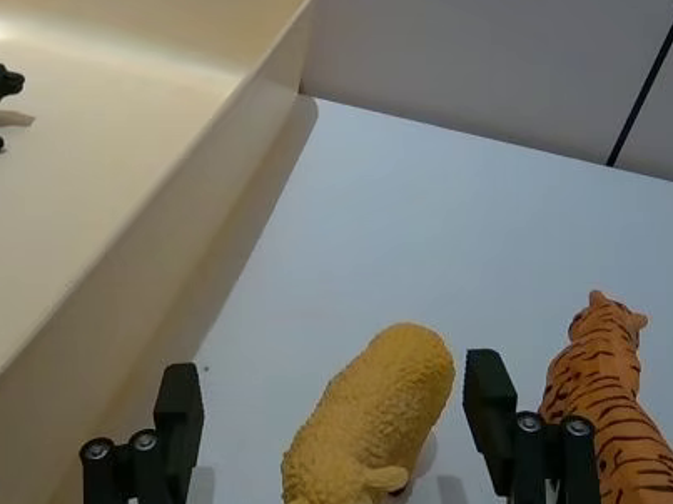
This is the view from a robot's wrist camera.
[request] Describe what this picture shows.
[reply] A gripper's two black fingers are poised around a bumpy yellow animal figure on a white surface, with an orange striped toy tiger to the right and a cream-coloured bin to the left.
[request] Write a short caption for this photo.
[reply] Gripper above toy animals
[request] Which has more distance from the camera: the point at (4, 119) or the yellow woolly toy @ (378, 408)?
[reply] the point at (4, 119)
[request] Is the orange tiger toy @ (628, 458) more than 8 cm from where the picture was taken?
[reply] yes
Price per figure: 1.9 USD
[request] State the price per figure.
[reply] The price per figure is 1.9 USD.
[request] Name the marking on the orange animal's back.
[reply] Black stripes
